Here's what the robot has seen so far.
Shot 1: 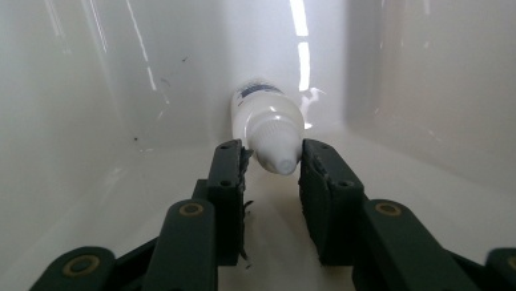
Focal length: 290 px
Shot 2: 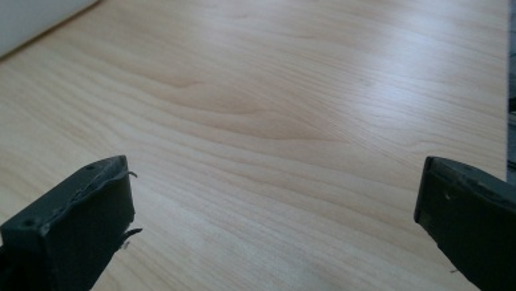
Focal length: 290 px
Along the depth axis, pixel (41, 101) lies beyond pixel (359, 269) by 53 millimetres.
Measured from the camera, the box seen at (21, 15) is 209 millimetres away.
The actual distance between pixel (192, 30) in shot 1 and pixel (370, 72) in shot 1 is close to 103 millimetres.
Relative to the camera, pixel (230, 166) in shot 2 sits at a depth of 163 millimetres.
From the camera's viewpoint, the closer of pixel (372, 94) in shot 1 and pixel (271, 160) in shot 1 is pixel (271, 160) in shot 1.
